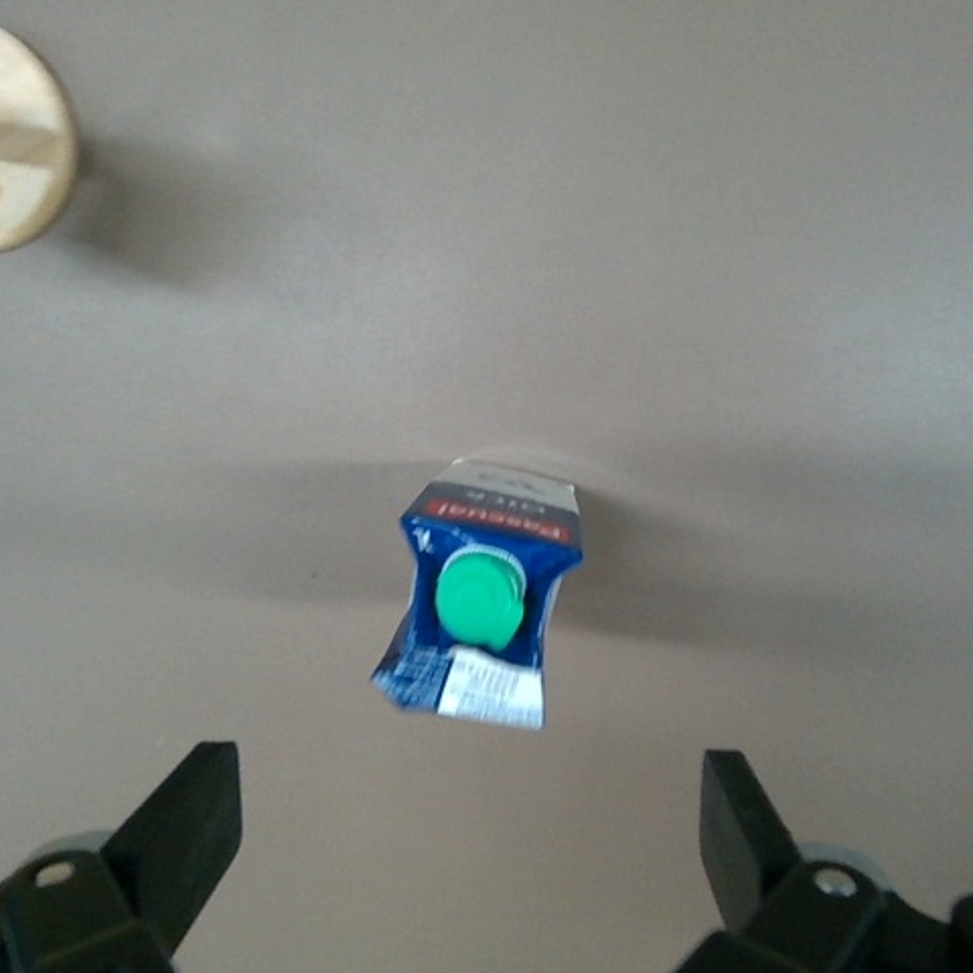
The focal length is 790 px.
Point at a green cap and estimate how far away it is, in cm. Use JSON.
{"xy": [481, 586], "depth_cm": 28.6}
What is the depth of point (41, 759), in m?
0.53
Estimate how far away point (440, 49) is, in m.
0.45
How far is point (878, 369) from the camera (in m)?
0.47
